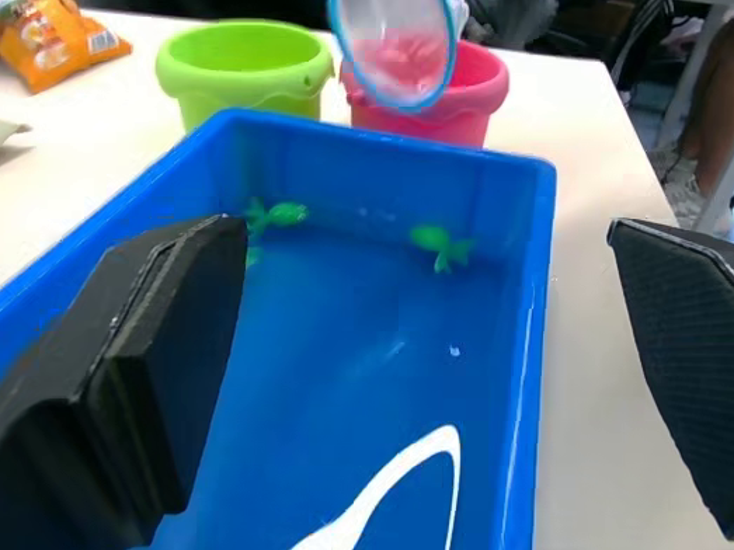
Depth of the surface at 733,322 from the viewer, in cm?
6.4 centimetres
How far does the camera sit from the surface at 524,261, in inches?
9.2 inches
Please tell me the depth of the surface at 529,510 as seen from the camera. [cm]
15.7 centimetres
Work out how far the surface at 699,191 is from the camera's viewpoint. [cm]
132.7 centimetres
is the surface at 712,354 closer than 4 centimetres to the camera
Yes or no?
No
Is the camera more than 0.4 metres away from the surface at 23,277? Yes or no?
No
